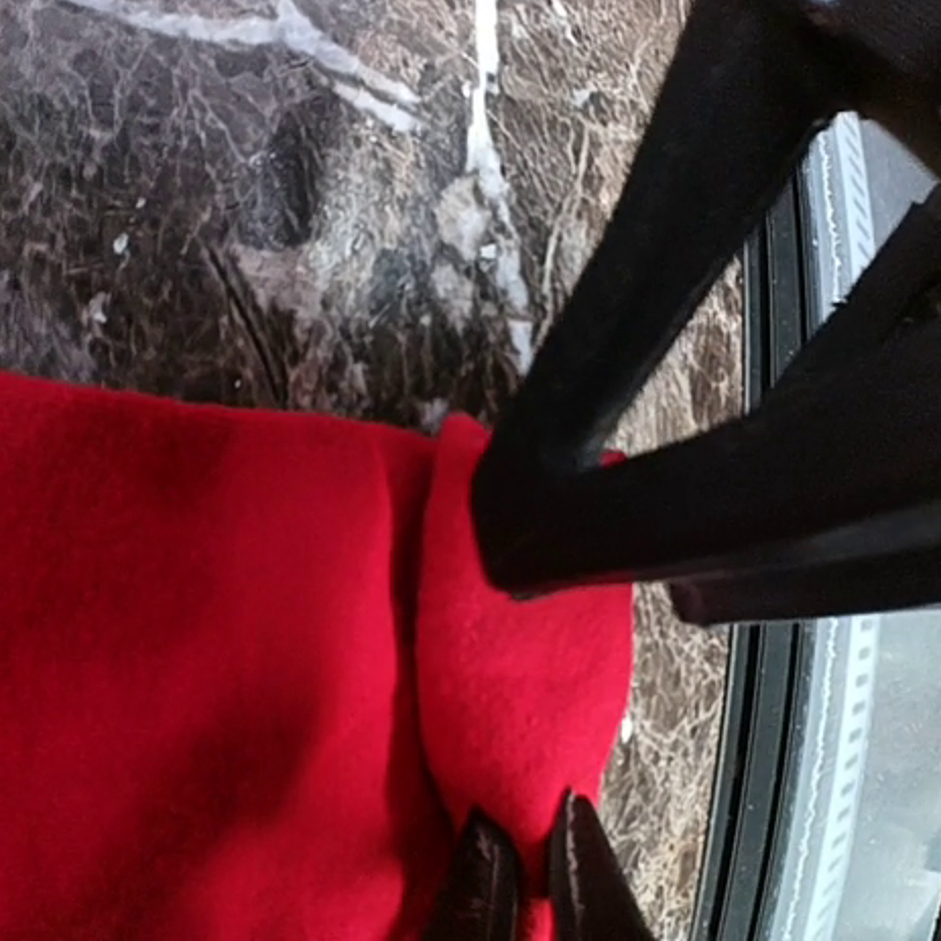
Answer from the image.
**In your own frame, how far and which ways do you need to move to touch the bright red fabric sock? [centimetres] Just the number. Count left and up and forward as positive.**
[3.7, 3.1, -0.7]

